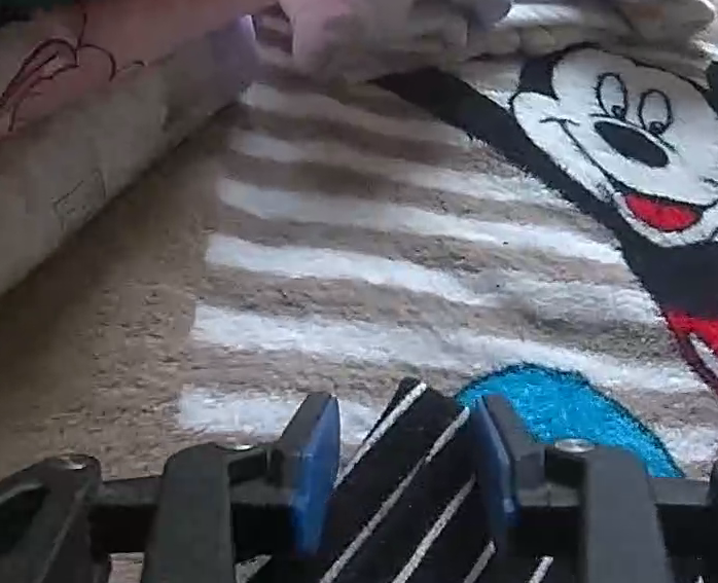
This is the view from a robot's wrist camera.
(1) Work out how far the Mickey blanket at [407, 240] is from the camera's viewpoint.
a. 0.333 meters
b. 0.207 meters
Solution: b
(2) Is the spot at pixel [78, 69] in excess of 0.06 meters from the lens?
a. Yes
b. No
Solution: a
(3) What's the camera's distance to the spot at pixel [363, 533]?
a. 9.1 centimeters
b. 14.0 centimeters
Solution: b
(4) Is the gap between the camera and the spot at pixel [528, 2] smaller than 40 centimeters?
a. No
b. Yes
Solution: b
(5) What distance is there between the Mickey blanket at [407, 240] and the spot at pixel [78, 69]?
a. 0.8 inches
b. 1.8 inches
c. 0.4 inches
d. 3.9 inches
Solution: d
